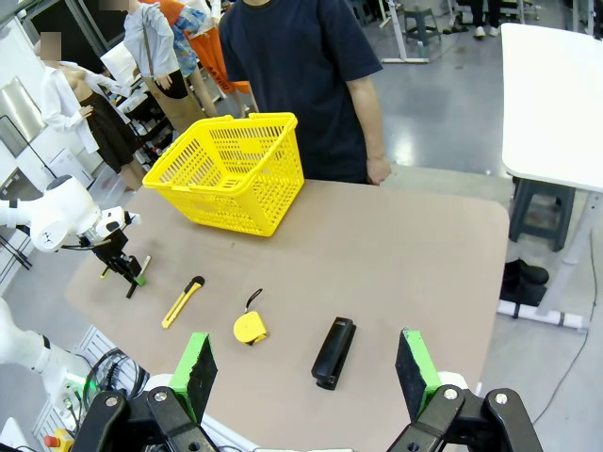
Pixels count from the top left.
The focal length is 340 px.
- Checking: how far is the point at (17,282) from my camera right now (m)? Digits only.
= 3.08
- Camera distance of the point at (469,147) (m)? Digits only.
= 2.09
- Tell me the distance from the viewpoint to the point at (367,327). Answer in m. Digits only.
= 0.57
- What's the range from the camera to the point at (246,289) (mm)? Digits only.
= 710
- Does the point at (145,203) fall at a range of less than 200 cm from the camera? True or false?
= True.
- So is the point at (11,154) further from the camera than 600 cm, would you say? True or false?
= False.
